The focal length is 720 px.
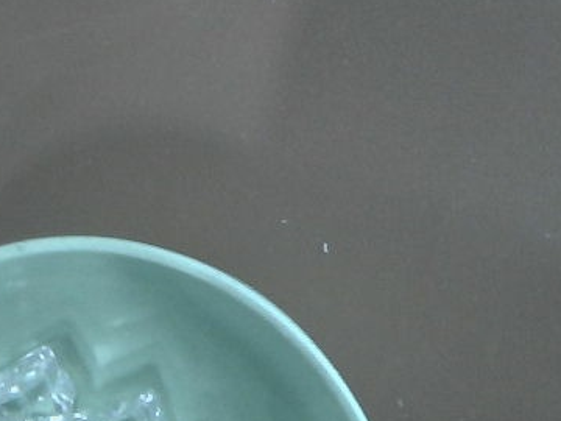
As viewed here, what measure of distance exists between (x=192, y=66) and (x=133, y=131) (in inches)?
1.00

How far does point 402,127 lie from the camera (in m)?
0.199

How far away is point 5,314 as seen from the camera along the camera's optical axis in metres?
0.190

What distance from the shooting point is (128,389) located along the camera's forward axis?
7.79 inches

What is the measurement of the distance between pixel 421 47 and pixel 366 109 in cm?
2.3

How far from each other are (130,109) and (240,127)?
33 mm

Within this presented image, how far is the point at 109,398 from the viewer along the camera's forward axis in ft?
0.649

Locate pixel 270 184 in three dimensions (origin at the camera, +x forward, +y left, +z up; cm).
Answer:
(20.4, 0.3, 0.7)

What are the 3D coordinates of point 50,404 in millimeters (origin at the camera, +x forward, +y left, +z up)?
(196, 61, -52)

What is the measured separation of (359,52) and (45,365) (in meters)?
0.120

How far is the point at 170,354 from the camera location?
0.198 meters

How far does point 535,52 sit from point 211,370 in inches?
4.87

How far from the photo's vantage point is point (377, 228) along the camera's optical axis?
202 mm

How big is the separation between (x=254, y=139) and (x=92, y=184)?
0.161 ft

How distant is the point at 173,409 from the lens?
0.653 feet

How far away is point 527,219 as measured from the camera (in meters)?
0.198

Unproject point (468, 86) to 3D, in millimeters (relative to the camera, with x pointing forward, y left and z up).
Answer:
(197, -52, 34)

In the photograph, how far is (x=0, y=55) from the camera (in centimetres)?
20.8
